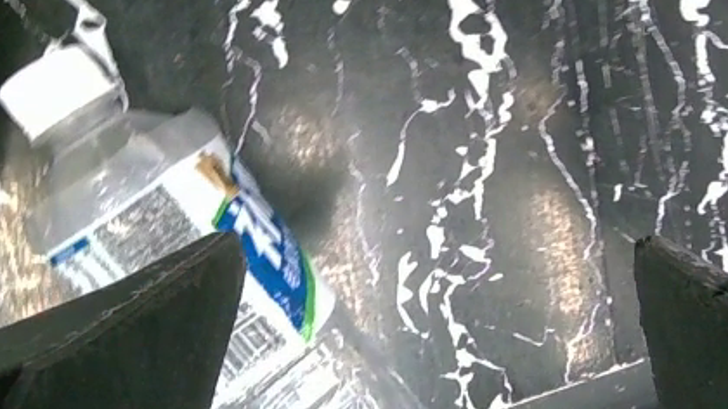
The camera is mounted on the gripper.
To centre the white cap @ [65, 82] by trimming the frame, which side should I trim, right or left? right
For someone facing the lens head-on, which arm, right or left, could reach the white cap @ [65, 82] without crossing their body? right
